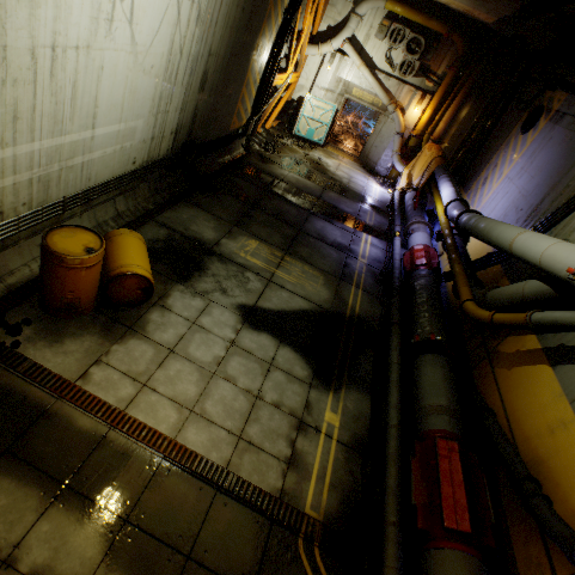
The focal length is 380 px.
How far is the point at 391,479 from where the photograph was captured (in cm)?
548

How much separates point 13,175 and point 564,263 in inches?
286

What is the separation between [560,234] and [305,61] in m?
14.9

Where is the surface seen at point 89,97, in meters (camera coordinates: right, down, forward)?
(-3.07, -2.94, 5.55)

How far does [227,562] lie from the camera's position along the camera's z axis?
13.8 ft

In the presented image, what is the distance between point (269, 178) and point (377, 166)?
27.0ft

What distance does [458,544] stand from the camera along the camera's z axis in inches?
182

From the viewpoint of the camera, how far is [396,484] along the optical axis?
17.8ft

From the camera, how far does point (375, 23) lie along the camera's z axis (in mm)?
16487

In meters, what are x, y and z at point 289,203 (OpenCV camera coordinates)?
(0.04, -2.71, 12.10)

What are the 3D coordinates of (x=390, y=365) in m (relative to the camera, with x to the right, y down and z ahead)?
(1.91, 1.44, 7.48)

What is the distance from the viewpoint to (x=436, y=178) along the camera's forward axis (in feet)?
43.4

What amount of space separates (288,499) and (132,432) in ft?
6.99

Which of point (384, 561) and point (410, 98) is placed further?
point (410, 98)

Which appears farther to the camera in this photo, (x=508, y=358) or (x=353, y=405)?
(x=508, y=358)

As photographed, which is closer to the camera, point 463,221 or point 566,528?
point 566,528

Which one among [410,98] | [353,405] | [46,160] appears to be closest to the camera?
[46,160]

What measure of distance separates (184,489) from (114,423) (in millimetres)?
1171

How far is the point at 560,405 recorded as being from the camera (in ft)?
18.6

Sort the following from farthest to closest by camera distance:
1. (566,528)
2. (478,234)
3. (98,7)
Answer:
(478,234), (98,7), (566,528)

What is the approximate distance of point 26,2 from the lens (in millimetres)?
3918

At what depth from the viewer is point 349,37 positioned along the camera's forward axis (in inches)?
653

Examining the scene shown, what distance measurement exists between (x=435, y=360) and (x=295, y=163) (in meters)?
10.6
